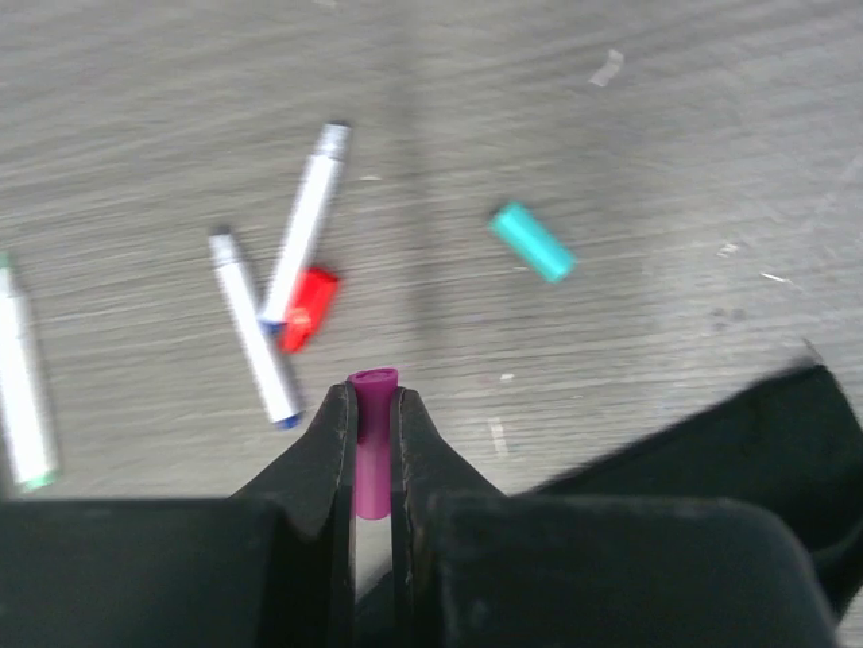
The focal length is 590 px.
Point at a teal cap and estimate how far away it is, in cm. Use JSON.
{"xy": [517, 228], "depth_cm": 20.2}
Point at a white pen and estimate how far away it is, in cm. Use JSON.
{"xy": [322, 168], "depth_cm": 21.6}
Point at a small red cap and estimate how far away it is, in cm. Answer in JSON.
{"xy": [306, 311], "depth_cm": 22.5}
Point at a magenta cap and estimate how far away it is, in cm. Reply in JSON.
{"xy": [374, 384], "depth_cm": 13.7}
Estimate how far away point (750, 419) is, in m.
0.199
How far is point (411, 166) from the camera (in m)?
0.215
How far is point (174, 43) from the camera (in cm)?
22.7
